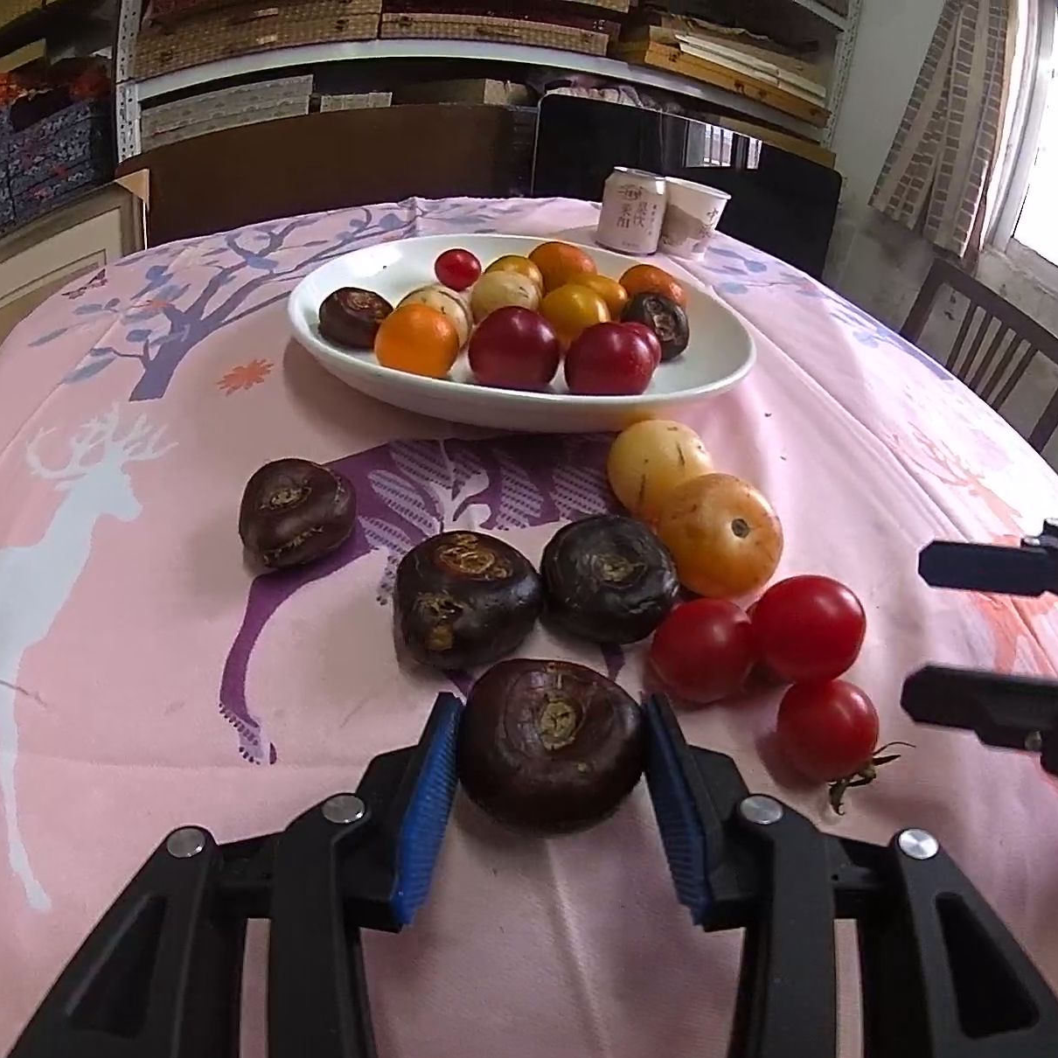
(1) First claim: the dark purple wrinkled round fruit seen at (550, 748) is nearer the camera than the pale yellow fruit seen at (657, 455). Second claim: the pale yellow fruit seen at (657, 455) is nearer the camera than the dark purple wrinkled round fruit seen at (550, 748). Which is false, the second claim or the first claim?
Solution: The second claim
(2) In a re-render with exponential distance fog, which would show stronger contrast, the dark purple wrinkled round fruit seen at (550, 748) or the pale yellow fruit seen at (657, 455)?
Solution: The dark purple wrinkled round fruit
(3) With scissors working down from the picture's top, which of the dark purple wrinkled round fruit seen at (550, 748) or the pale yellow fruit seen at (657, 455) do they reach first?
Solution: The pale yellow fruit
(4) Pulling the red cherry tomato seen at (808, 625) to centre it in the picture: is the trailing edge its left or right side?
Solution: Right
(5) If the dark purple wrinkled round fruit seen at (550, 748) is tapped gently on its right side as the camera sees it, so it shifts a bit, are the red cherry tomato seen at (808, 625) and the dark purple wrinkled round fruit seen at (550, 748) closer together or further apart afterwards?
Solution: Further apart
